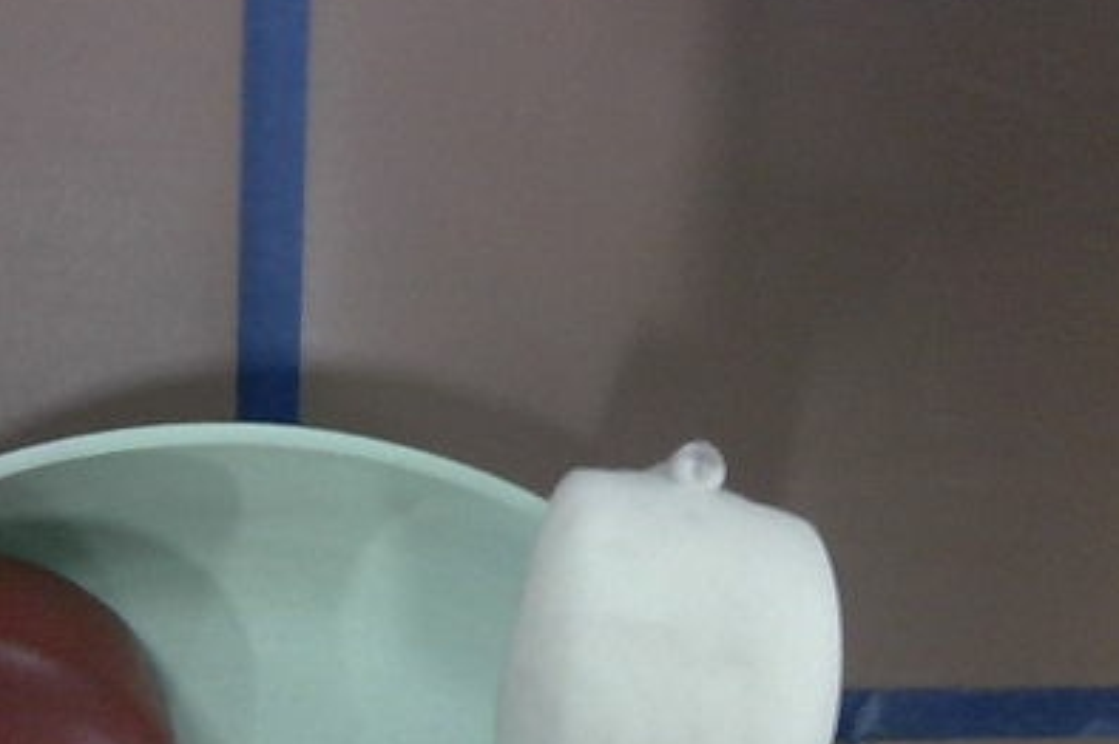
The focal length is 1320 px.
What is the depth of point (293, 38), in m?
0.234
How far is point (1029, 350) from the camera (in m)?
0.259
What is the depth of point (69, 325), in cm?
23.8
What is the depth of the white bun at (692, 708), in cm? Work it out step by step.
Real size: about 4.0 cm
Opposite edges: (502, 698), (836, 717)
Size in the image = sqrt((836 - 502)^2 + (717 - 698)^2) = 335 px
Depth = focal length * real size / size in the image = 1320 * 4.0 / 335 = 15.8 cm
